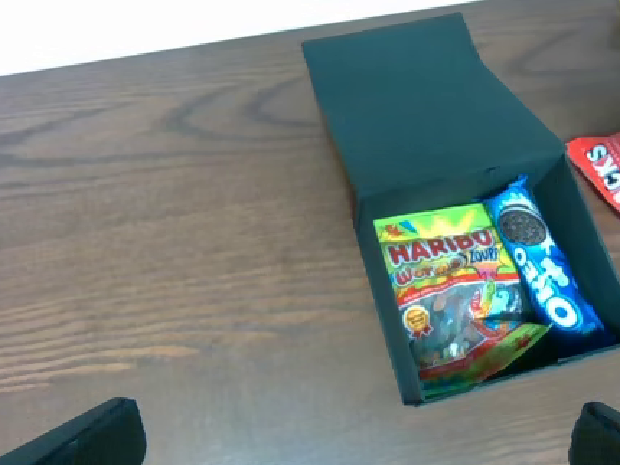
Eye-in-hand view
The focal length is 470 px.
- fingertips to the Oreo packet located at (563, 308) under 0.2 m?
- No
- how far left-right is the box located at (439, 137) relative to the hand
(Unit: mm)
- 82 mm to the right, more or less.
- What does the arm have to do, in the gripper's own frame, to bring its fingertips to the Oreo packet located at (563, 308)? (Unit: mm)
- Move the gripper 191 mm to the right, 157 mm down and 293 mm forward.
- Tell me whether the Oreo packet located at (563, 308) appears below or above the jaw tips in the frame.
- In the frame, the Oreo packet located at (563, 308) is above the jaw tips.
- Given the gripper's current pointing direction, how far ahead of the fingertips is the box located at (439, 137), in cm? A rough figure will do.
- Roughly 39 cm.
